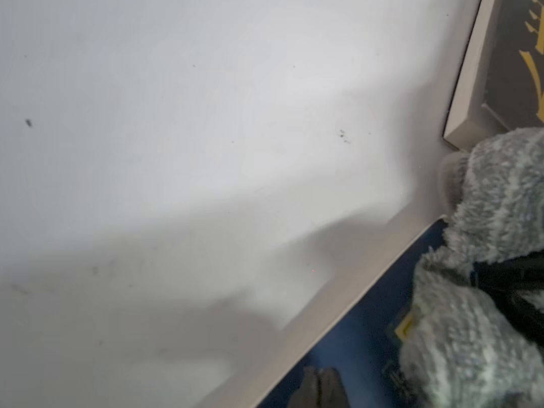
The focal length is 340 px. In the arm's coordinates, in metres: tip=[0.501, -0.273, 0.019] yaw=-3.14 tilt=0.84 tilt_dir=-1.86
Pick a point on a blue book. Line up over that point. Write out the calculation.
Blue book: at (363, 315)
Where the gripper would land: (306, 377)
Offset right in the picture ≈ 0.018 m
Offset up in the picture ≈ 0.017 m
Picture right, in the arm's axes = (cos(yaw), sin(yaw)) = (cos(-3.14), sin(-3.14)) = (-1.000, -0.002)
Picture up, in the arm's axes = (-sin(yaw), cos(yaw)) = (0.002, -1.000)
Move = offset right × picture right + offset up × picture up = 0.018 × (-1.000, -0.002) + 0.017 × (0.002, -1.000) = (-0.018, -0.017) m
Goal = tip + move = (0.501, -0.273) + (-0.018, -0.017) = (0.483, -0.290) m
Length of the move = √((-0.018)² + (-0.017)²) = 0.025 m
Lined up to begin with (within 0.02 m)? 0.025 ≥ 0.02, so no
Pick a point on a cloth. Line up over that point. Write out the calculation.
Cloth: at (542, 188)
Where the gripper would land: (306, 377)
Offset right in the picture ≈ 0.057 m
Offset up in the picture ≈ 0.049 m
Picture right, in the arm's axes = (cos(yaw), sin(yaw)) = (cos(-3.14), sin(-3.14)) = (-1.000, -0.002)
Picture up, in the arm's axes = (-sin(yaw), cos(yaw)) = (0.002, -1.000)
Move = offset right × picture right + offset up × picture up = 0.057 × (-1.000, -0.002) + 0.049 × (0.002, -1.000) = (-0.057, -0.049) m
Goal = tip + move = (0.501, -0.273) + (-0.057, -0.049) = (0.444, -0.322) m
Length of the move = √((-0.057)² + (-0.049)²) = 0.075 m
Lined up to begin with (within 0.02 m)? 0.075 ≥ 0.02, so no
